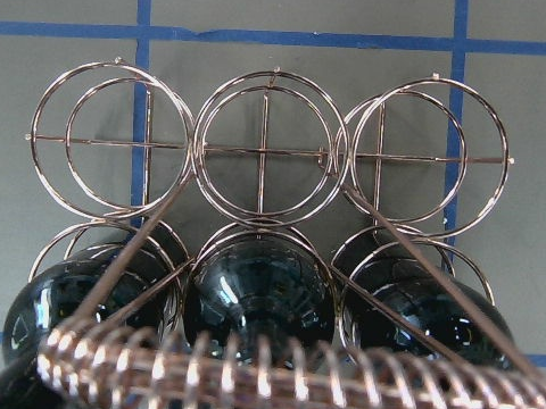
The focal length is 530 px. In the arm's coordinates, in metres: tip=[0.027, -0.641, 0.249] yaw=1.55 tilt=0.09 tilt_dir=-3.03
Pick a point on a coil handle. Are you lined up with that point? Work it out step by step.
Coil handle: pixel (315, 390)
Going straight down, the gripper lands at: (288, 379)
Error right in the picture ~ 0.004 m
Error up in the picture ~ 0.014 m (measured parallel to the ground, though from here the point appears below the landing spot)
Picture right, in the arm's axes = (cos(yaw), sin(yaw)) = (cos(1.55), sin(1.55)) = (0.021, 1.000)
Picture up, in the arm's axes = (-sin(yaw), cos(yaw)) = (-1.000, 0.021)
Move = error right * picture right + error up * picture up = 0.004 * (0.021, 1.000) + 0.014 * (-1.000, 0.021) = (-0.014, 0.004) m
Goal = tip + move = (0.027, -0.641) + (-0.014, 0.004) = (0.013, -0.637) m
Length of the move = sqrt((-0.014)**2 + 0.004**2) = 0.015 m
Lined up (within 0.02 m)? 0.015 < 0.02, so yes
